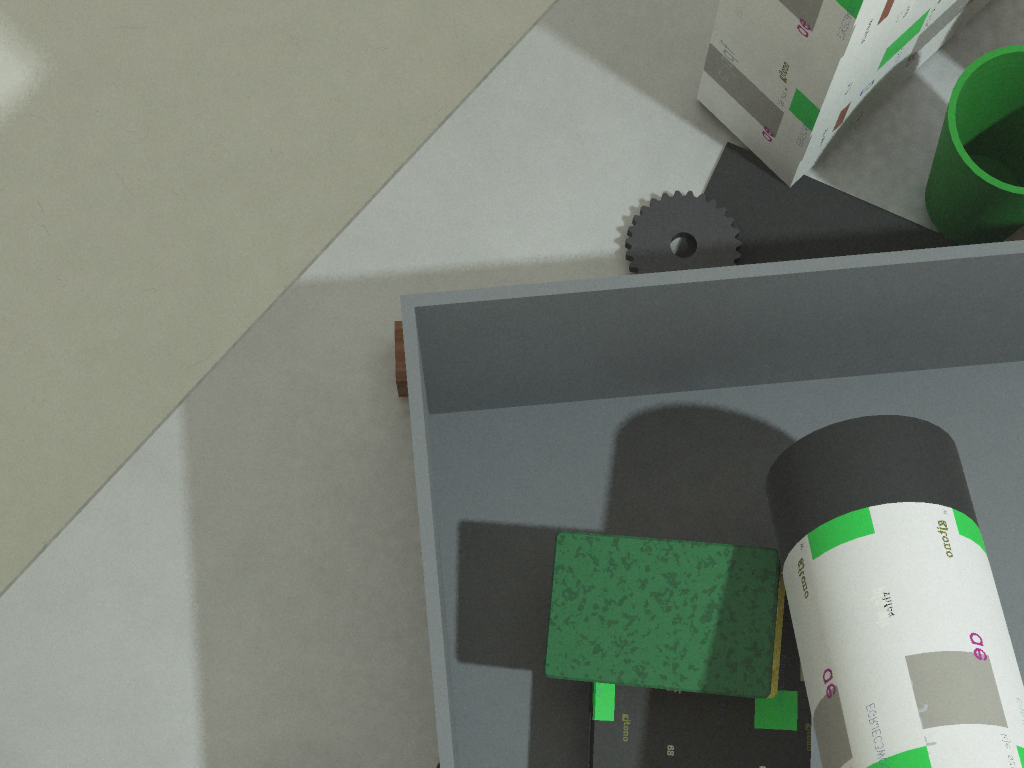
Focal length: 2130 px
The range from the camera to the gear at 678,224 is 95 cm.
Going straight from the sponge at 665,614 to the gear at 678,224 covers 20 cm.
Along the camera's viewing axis, the sponge at 665,614 is 83 cm out.
The cup at 990,144 lies at a distance from point 618,47 of about 17 cm.
